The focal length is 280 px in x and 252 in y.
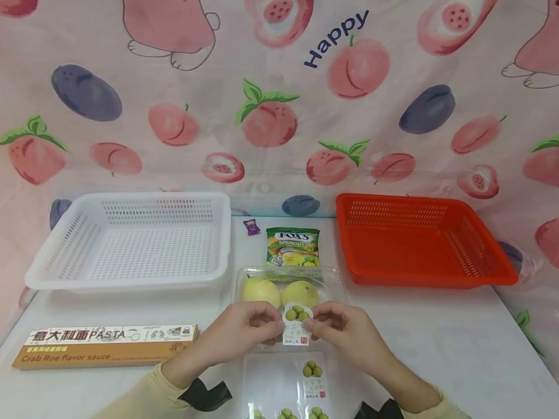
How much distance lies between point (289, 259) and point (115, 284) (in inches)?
14.35

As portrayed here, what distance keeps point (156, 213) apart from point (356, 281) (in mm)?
520

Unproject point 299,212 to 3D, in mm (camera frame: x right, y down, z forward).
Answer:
(55, 10, 763)

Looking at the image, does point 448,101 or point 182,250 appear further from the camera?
point 182,250

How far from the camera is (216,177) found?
2.149 ft

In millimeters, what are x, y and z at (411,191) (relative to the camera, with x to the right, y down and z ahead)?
(335, -50, 705)

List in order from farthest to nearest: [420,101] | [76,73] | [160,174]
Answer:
[160,174] → [420,101] → [76,73]

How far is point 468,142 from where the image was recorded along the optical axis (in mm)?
589

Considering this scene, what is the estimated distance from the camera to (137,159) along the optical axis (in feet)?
1.977

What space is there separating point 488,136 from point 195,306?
718 millimetres

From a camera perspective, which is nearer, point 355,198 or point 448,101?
point 448,101

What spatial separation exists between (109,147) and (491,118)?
77.0 cm

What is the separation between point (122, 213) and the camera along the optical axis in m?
0.700

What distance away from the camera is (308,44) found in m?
0.428

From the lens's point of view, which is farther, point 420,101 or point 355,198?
point 355,198

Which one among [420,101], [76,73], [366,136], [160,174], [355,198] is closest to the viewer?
[76,73]

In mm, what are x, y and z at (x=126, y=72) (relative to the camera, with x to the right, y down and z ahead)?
(-249, -248, 461)

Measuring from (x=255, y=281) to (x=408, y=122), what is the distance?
1.529 ft

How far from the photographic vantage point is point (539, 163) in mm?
518

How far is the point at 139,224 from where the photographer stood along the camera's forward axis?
2.349ft

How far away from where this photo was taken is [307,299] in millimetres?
525

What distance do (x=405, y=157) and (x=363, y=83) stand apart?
0.734 ft

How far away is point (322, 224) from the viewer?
2.537 ft
